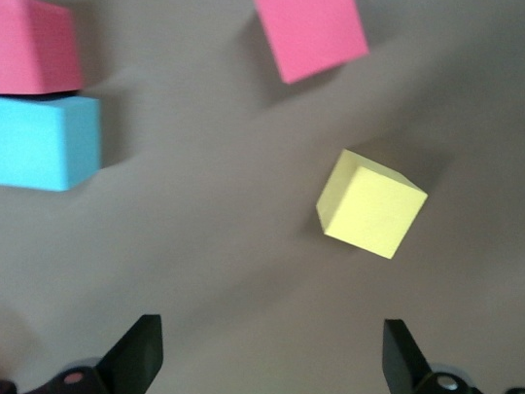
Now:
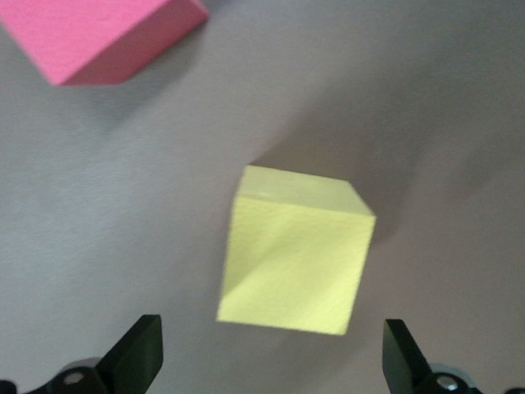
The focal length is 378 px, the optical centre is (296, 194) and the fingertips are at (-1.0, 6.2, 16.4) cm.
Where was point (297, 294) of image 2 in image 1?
[371, 229]
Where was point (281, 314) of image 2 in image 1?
[360, 239]
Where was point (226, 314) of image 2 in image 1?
[330, 232]
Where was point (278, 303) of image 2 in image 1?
[360, 232]
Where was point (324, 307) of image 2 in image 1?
[384, 240]
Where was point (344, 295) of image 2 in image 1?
[397, 235]
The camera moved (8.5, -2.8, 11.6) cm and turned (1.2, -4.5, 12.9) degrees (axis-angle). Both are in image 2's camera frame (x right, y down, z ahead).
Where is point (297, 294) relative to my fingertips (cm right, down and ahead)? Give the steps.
Same point in image 1: (371, 229)
Lens distortion: small
With the camera's turn undone = (371, 229) rotated by (-1.2, 4.5, -12.9) degrees = (409, 216)
Shift in x = 409 − 297 = 112 px
Pixels from centre = 409 − 296 = 113 px
Depth = (focal length × move right − pixels from centre × move ahead) / shift = (378 × 8.5 − 113 × 11.6) / 112 = (3213 − 1310.8) / 112 = 1902.2 / 112 = 17.0 cm
Right of the camera = (x − centre x) × depth / focal length = (297 − 296) × 17.0 / 378 = 0.0 cm
Down from the camera = (y − centre y) × depth / focal length = (294 − 194) × 17.0 / 378 = 4.5 cm
From the fingertips = (right, down, depth) − fingertips = (0.0, 4.5, 17.0) − (-1.0, 6.2, 16.4) = (1.0, -1.7, 0.6) cm
Between the fingers? maybe
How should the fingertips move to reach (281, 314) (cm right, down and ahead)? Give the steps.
Same point in image 1: (360, 239)
Lens distortion: small
With the camera's turn undone = (360, 239) rotated by (-1.2, 4.5, -12.9) degrees = (401, 229)
Shift in x = 401 − 281 = 120 px
Pixels from centre = 401 − 296 = 105 px
Depth = (focal length × move right − pixels from centre × move ahead) / shift = (378 × 8.5 − 105 × 11.6) / 120 = (3213 − 1218) / 120 = 1995 / 120 = 16.6 cm
Right of the camera = (x − centre x) × depth / focal length = (281 − 296) × 16.6 / 378 = -0.7 cm
Down from the camera = (y − centre y) × depth / focal length = (314 − 194) × 16.6 / 378 = 5.3 cm
From the fingertips = (right, down, depth) − fingertips = (-0.7, 5.3, 16.6) − (-1.0, 6.2, 16.4) = (0.3, -0.9, 0.2) cm
Between the fingers? yes
